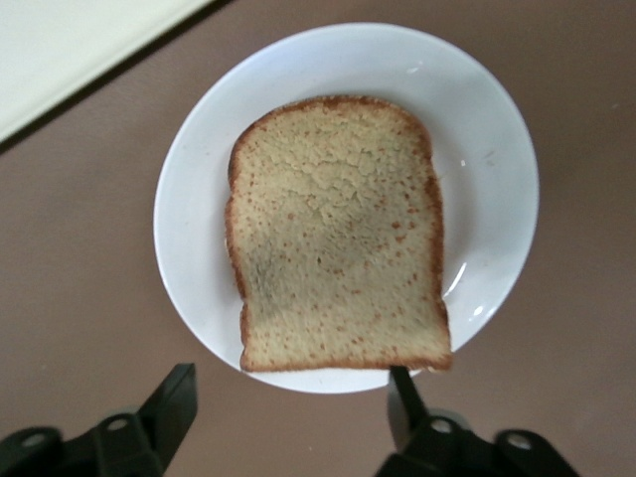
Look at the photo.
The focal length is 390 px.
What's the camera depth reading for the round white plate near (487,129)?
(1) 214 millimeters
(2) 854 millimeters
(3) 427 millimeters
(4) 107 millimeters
(1)
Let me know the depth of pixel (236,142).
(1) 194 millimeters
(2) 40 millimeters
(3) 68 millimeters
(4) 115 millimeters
(1)
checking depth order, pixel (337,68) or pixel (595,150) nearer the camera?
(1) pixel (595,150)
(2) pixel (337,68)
(2)
